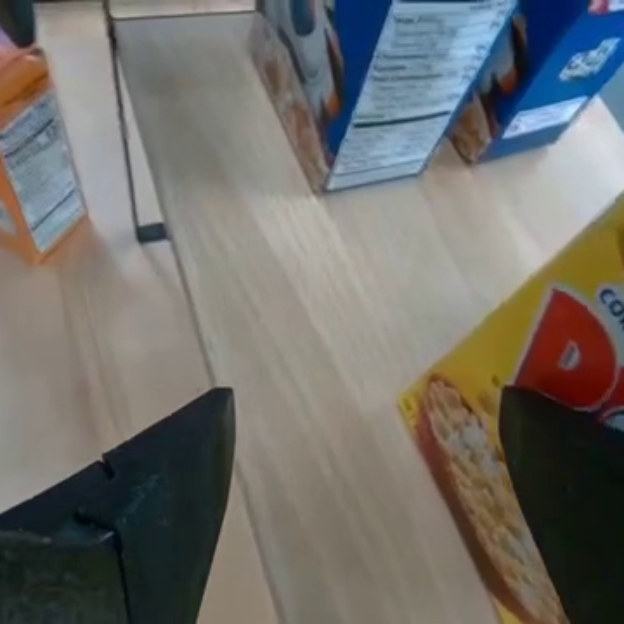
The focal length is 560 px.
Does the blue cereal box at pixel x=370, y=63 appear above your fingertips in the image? yes
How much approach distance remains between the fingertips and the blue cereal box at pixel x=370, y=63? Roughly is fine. 6 centimetres
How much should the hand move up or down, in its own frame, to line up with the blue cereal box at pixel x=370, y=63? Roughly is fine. up: 6 centimetres
